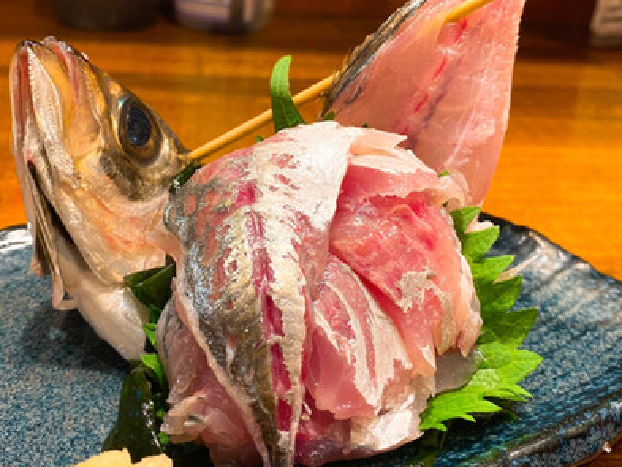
The fish head appears at a camera distance of 11.5 in.
A grasp on the fish head requires a jaw opening of about 1.4 in.
